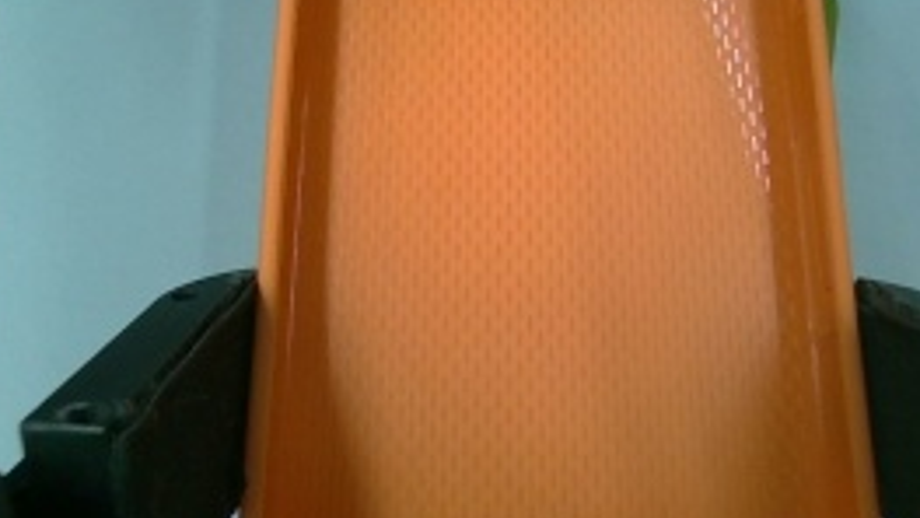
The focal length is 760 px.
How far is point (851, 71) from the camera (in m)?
0.206
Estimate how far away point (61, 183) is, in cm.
19.2
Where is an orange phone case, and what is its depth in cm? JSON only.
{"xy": [557, 278], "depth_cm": 8.8}
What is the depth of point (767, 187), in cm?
9.1
